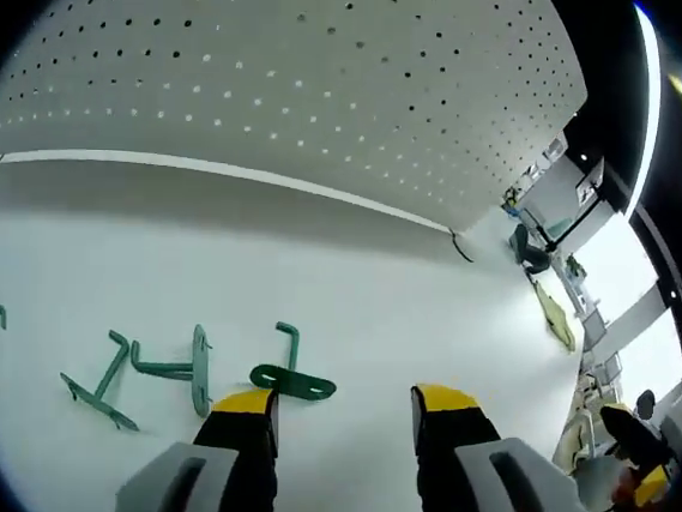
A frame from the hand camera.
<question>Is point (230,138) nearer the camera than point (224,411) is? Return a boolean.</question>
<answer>false</answer>
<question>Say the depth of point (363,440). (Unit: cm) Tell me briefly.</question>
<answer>About 12.2 centimetres from the camera.</answer>
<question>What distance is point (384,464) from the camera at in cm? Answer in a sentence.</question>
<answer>I'd estimate 11.5 centimetres.</answer>
